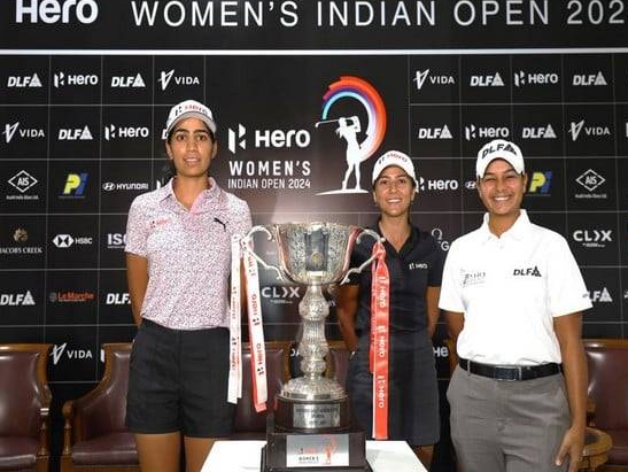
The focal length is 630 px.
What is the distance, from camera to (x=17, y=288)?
3.65 m

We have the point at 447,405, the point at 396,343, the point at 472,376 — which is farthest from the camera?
the point at 447,405

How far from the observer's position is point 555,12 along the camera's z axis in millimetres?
3852

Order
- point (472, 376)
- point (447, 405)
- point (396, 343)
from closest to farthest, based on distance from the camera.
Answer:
point (472, 376) → point (396, 343) → point (447, 405)

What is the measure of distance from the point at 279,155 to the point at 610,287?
212 cm

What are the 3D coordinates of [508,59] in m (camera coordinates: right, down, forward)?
(1.18, -1.08, 3.83)

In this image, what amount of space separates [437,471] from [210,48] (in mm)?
2842

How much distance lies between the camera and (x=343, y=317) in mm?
2443

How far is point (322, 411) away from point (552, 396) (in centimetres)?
73

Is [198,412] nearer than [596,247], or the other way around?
[198,412]

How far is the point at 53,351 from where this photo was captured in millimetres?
3633

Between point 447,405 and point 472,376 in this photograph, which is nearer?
point 472,376

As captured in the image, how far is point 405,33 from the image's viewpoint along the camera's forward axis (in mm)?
3826

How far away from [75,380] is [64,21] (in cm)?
214

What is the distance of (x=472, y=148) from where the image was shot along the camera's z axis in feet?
12.4

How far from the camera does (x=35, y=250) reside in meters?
3.67

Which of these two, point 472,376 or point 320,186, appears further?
point 320,186

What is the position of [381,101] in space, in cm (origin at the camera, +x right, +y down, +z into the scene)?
(41, -81, 378)

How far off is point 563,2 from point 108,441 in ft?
11.8

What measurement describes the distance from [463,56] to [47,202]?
264 centimetres

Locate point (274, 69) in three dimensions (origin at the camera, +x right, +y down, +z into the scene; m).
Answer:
(-0.24, -1.01, 3.79)

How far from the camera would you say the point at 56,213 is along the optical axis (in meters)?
3.69

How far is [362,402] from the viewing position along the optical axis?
216 cm
